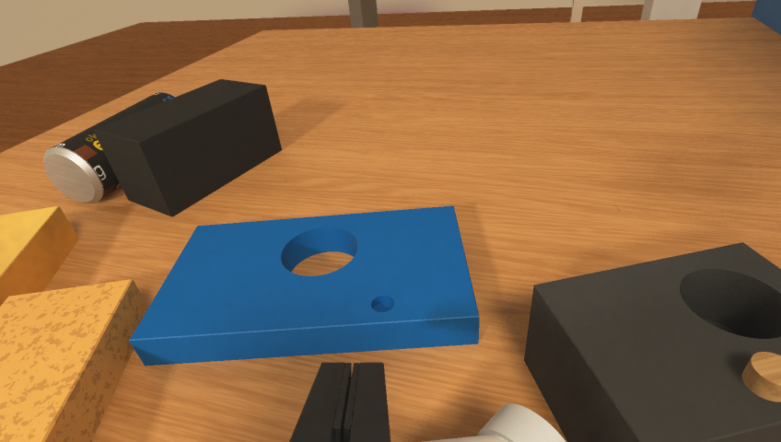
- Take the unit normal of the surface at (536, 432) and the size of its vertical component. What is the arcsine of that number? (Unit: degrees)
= 82
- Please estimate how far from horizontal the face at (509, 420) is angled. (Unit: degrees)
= 27
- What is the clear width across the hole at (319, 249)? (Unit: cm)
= 4.6
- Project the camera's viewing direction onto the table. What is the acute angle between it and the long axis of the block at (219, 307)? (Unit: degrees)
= 87
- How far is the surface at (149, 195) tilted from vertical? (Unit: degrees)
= 0
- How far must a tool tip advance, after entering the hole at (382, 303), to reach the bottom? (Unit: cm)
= 0.5
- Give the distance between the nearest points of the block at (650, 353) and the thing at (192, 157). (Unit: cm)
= 28.2
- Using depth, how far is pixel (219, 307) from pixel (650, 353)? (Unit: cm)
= 19.7
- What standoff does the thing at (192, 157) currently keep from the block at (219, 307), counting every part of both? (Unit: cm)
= 6.1
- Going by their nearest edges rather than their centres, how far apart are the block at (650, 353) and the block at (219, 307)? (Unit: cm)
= 2.3
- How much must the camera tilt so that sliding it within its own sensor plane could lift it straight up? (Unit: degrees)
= 35
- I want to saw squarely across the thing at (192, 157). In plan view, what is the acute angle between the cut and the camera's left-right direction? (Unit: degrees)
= 35
